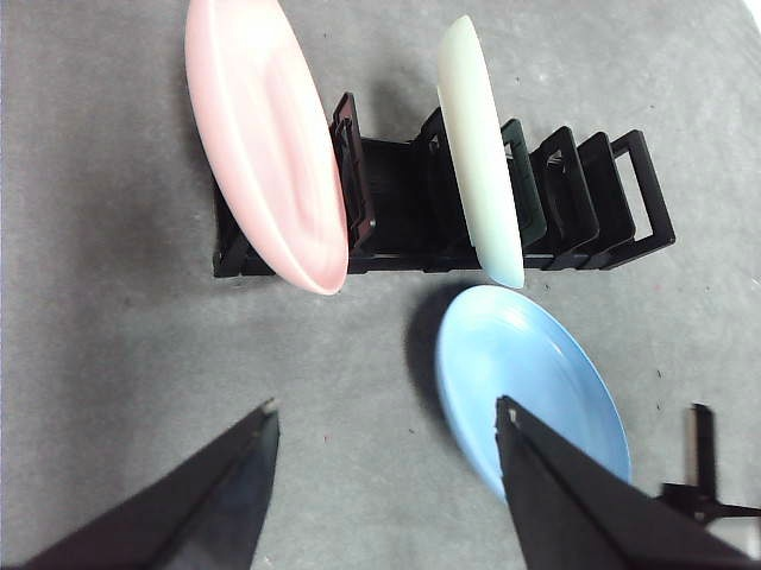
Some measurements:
For the fingertips to be even with the rack near <392, 202>, the arm must advance 13.7 inches.
